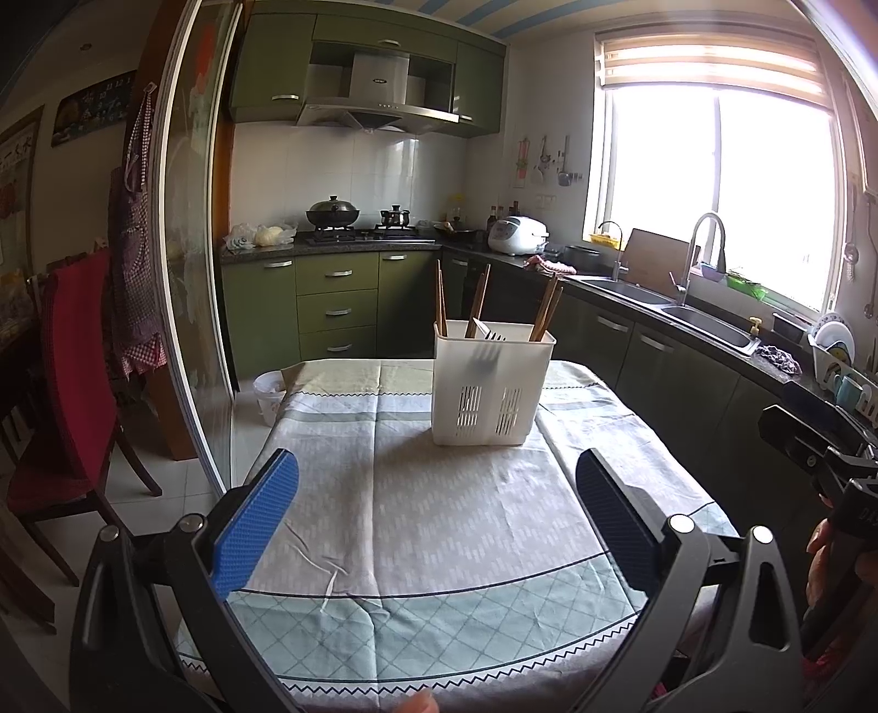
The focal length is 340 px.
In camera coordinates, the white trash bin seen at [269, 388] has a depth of 156.3 centimeters.
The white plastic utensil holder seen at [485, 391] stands 15.0 centimeters high.
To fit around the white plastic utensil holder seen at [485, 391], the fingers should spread 13.8 centimeters.
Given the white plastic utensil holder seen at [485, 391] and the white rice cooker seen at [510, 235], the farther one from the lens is the white rice cooker.
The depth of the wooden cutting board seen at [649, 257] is 132.1 centimeters.
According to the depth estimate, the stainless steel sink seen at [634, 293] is 132.4 centimeters from the camera.
